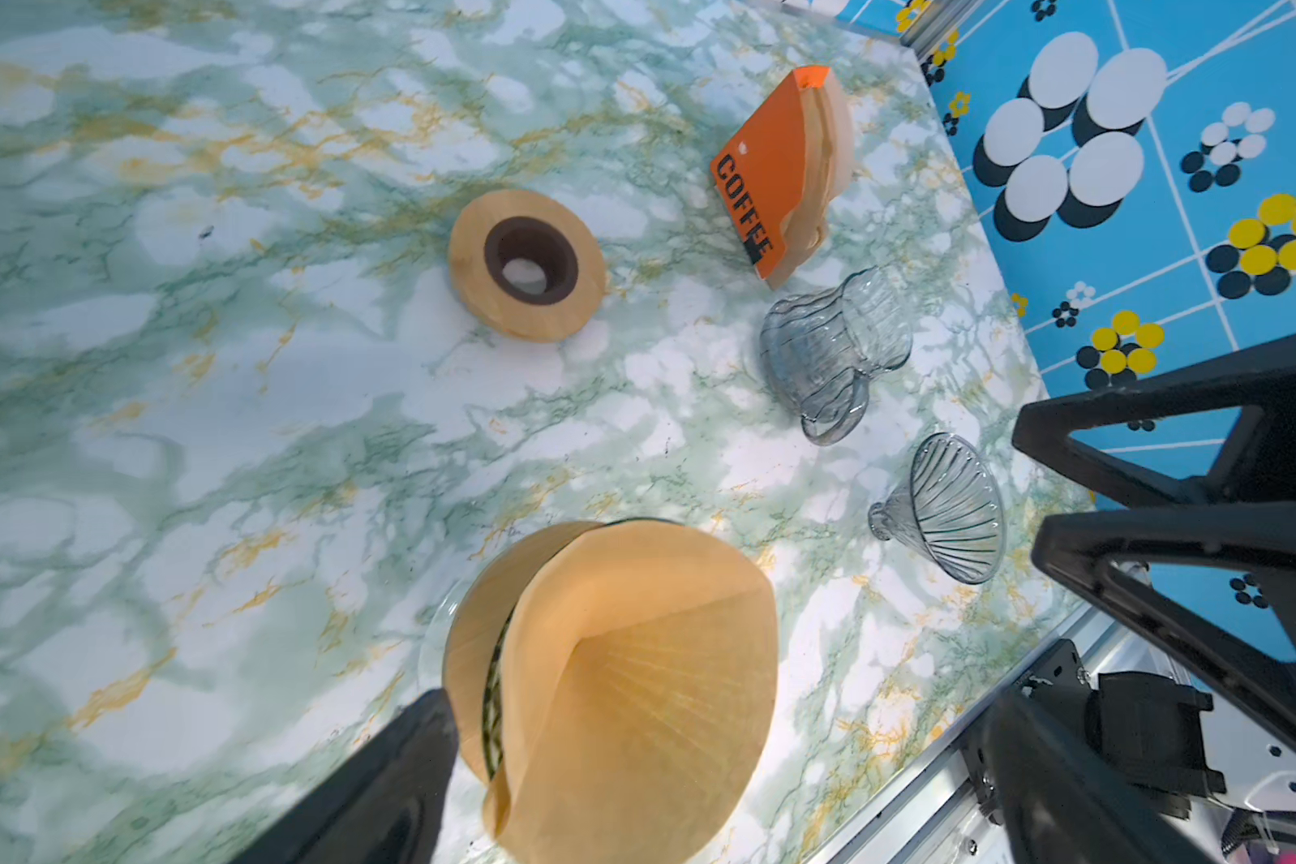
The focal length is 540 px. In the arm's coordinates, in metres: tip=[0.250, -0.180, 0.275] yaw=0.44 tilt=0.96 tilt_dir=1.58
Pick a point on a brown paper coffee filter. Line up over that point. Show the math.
Brown paper coffee filter: at (645, 692)
Spot straight below the gripper: (548, 678)
Error right in the image: about 0.042 m
Error up in the image: about -0.008 m
Image right, in the arm's axes = (cos(yaw), sin(yaw)) = (cos(0.44), sin(0.44)) = (0.905, 0.426)
Image up, in the arm's axes = (-sin(yaw), cos(yaw)) = (-0.426, 0.905)
Move = error right * image right + error up * image up = 0.042 * (0.905, 0.426) + (-0.008) * (-0.426, 0.905) = (0.041, 0.011) m
Goal = tip + move = (0.250, -0.180) + (0.041, 0.011) = (0.291, -0.169) m
Distance to move = sqrt(0.041^2 + 0.011^2) = 0.042 m
Lined up before the move (within 0.02 m)? 0.042 >= 0.02, so no
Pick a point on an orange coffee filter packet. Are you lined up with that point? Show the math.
Orange coffee filter packet: at (775, 173)
Spot straight below the gripper: (548, 678)
Error right in the image: about 0.170 m
Error up in the image: about 0.338 m
Image right, in the arm's axes = (cos(yaw), sin(yaw)) = (cos(0.44), sin(0.44)) = (0.905, 0.426)
Image up, in the arm's axes = (-sin(yaw), cos(yaw)) = (-0.426, 0.905)
Move = error right * image right + error up * image up = 0.170 * (0.905, 0.426) + 0.338 * (-0.426, 0.905) = (0.010, 0.378) m
Goal = tip + move = (0.250, -0.180) + (0.010, 0.378) = (0.260, 0.198) m
Distance to move = sqrt(0.010^2 + 0.378^2) = 0.378 m
Lined up (within 0.02 m)? 0.378 >= 0.02, so no
